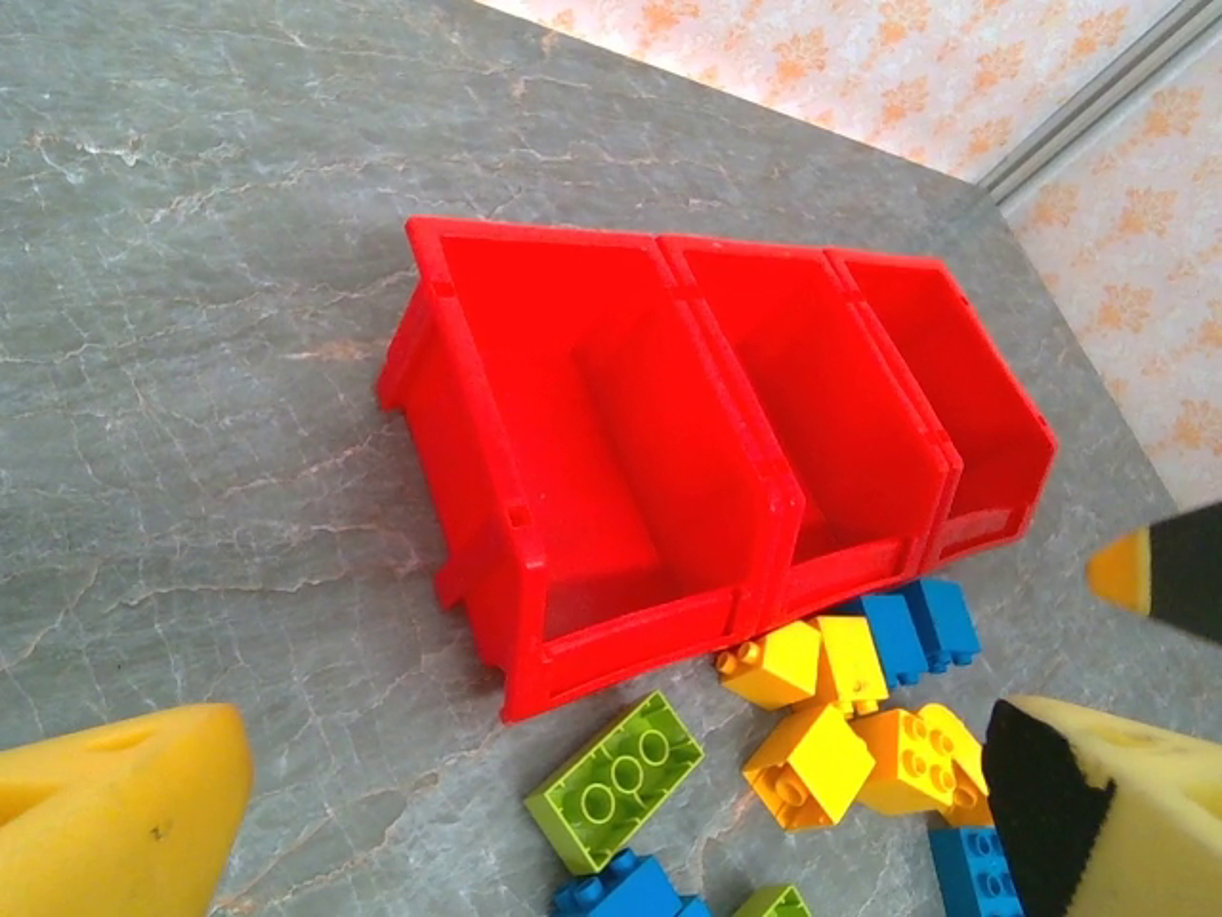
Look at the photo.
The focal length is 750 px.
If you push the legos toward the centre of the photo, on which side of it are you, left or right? right
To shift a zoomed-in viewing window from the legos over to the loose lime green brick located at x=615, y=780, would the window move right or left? left
